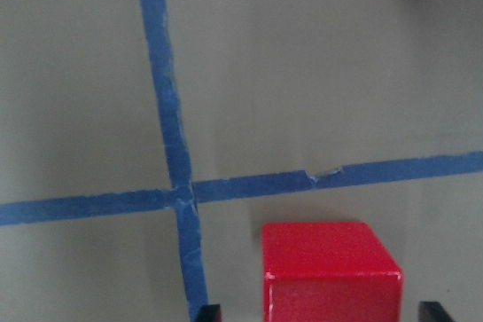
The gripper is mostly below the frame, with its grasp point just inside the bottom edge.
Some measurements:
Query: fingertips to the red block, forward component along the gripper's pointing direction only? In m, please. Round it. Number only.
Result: 0.01
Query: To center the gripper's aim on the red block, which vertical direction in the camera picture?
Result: up
